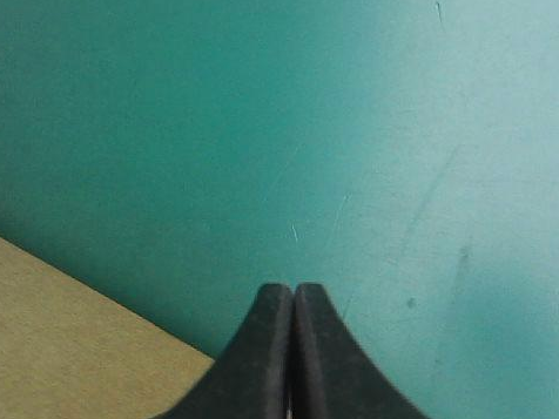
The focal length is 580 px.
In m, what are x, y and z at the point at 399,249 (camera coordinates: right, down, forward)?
(0.066, 0.022, 0.318)

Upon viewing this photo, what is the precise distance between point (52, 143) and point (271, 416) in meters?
0.379

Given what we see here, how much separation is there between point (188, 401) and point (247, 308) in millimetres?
269

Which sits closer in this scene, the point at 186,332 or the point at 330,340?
the point at 330,340

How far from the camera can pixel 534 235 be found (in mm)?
296

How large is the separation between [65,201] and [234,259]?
13.3 cm

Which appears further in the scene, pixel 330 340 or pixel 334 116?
pixel 334 116

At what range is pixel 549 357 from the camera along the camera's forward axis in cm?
28.7

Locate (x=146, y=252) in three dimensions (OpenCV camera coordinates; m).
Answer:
(-0.085, 0.028, 0.374)

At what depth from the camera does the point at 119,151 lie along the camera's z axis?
0.391 meters

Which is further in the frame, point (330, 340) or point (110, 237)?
point (110, 237)

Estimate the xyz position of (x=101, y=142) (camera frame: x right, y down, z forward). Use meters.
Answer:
(-0.122, -0.046, 0.397)

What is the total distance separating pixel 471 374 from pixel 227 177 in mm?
176

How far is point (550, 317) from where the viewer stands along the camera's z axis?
28.9 cm

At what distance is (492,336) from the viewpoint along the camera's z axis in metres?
0.297

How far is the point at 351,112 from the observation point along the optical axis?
1.105ft

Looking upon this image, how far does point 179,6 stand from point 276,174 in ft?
0.462

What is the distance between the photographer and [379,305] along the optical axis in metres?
0.318

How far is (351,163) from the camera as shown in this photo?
1.094 feet

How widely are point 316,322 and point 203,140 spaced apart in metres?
0.282

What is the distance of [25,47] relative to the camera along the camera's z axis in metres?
0.432
